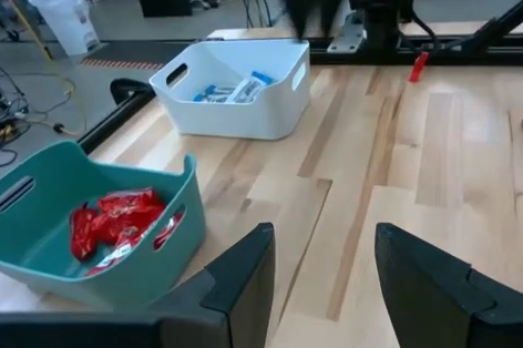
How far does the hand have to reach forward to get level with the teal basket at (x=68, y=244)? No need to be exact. Around 9 inches.
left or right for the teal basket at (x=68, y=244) Left.
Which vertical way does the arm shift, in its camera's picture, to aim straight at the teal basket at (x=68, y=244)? Down.
